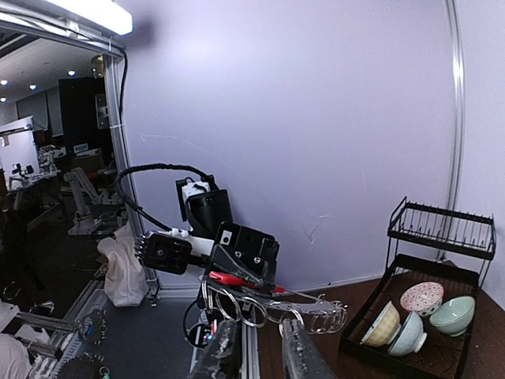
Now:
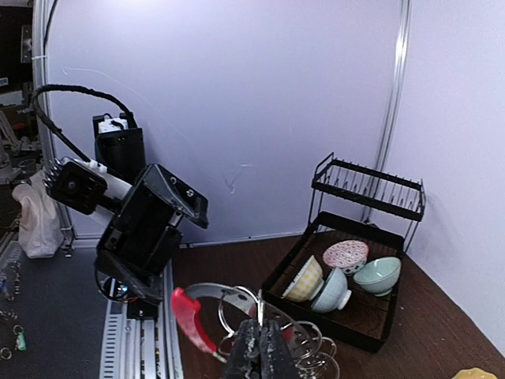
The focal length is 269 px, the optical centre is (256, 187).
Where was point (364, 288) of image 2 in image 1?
[440, 330]
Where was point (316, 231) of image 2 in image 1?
[393, 274]
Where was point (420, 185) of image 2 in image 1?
[492, 220]
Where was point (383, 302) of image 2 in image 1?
[457, 341]
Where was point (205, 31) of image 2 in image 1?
[272, 92]
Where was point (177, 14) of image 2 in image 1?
[243, 78]
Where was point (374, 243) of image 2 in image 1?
[450, 281]
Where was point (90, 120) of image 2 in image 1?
[173, 184]
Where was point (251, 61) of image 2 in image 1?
[319, 116]
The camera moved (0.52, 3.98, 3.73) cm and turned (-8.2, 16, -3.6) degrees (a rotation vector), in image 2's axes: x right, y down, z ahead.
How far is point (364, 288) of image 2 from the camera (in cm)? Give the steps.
Same point in image 1: (440, 330)
Lens distortion: too large to triangulate
Estimated depth ≈ 55.0 cm
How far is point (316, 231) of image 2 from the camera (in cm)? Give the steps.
Same point in image 1: (393, 274)
Lens distortion: too large to triangulate
Estimated depth ≈ 83.1 cm
